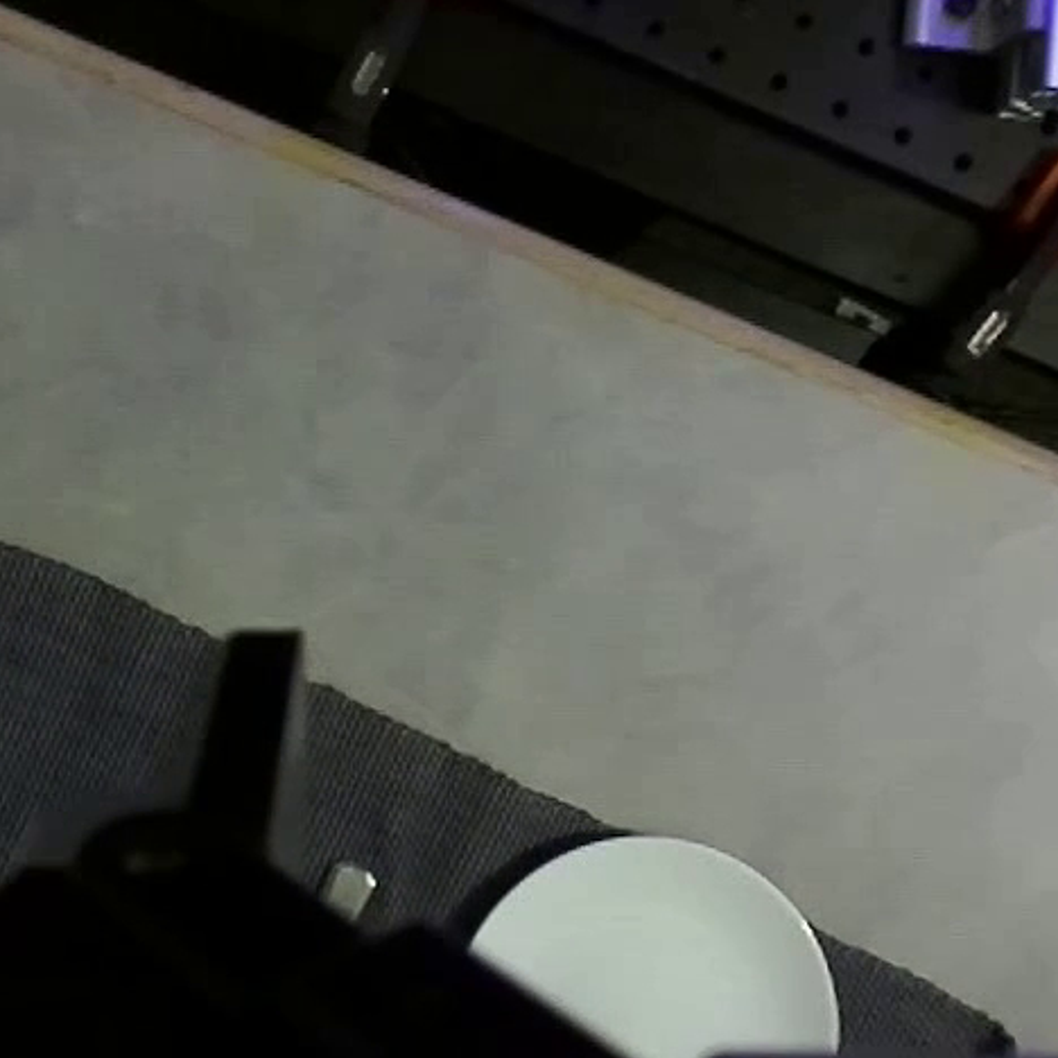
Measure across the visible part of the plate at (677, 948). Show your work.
Physical size ≈ 12.6 cm
Edge pixels: (536, 860), (823, 1052)
Size in pixels = sqrt((823 - 536)^2 + (1052 - 860)^2) = 345 px
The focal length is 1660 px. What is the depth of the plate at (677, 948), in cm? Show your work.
Depth = focal length * physical size / size in pixels = 1660 * 12.6 / 345 = 60.6 cm
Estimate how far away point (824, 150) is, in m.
0.633
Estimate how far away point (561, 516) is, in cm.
60.4
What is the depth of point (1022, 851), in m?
0.617
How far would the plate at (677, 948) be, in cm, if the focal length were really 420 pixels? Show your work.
Depth = focal length * physical size / size in pixels = 420 * 12.6 / 345 = 15.3 cm
